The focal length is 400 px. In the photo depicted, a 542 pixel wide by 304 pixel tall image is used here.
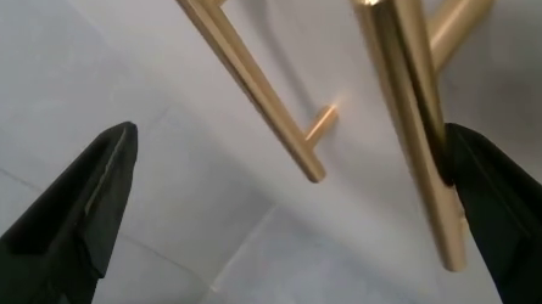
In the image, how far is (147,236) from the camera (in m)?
0.664

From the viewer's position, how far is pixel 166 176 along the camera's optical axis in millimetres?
633

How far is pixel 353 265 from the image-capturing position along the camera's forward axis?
2.415ft

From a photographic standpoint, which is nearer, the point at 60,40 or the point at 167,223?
the point at 60,40

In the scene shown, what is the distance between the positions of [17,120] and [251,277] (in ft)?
1.742

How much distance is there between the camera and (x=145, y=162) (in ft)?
1.952

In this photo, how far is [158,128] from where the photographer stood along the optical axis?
0.571 m

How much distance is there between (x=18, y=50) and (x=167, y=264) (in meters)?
0.445

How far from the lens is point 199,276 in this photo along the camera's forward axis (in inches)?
31.03

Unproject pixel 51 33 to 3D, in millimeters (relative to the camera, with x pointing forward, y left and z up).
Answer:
(426, 241, 130)

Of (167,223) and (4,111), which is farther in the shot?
(167,223)

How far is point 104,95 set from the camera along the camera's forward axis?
0.496 metres

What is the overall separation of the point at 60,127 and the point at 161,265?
33.6 cm

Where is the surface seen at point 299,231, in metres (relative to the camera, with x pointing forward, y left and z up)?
(0.819, -0.057, -0.163)

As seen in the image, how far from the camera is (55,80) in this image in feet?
1.482

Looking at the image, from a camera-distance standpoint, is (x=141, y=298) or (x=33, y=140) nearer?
(x=33, y=140)

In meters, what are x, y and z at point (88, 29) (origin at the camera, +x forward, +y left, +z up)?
(0.447, 0.209, 0.140)

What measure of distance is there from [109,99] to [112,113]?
0.022 m

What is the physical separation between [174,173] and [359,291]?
1.259 feet

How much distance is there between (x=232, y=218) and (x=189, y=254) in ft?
0.344

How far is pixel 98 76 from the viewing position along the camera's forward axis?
1.575ft
